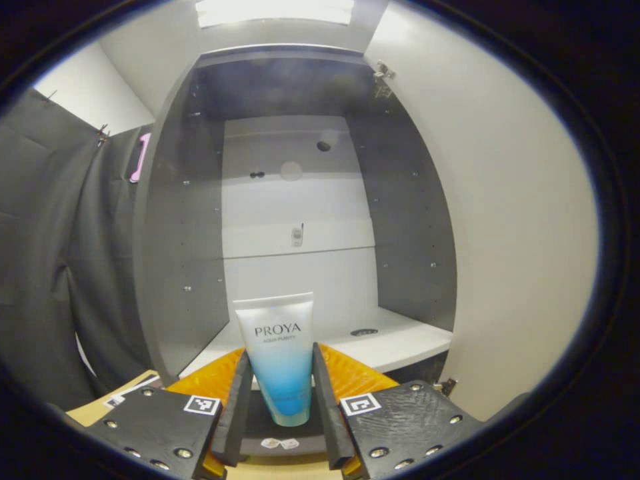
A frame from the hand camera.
Judging by eye, the tube seen at [279, 353] is 11.2 cm from the camera.
Judging by eye, pixel [364, 394] is 7.0 cm from the camera.
Judging by eye, pixel [317, 268] is 48.9 cm from the camera.
Judging by eye, pixel [403, 351] is 22.6 cm from the camera.
Judging by eye, pixel [401, 253] is 40.1 cm from the camera.
Judging by eye, pixel [408, 111] is 27.6 cm from the camera.
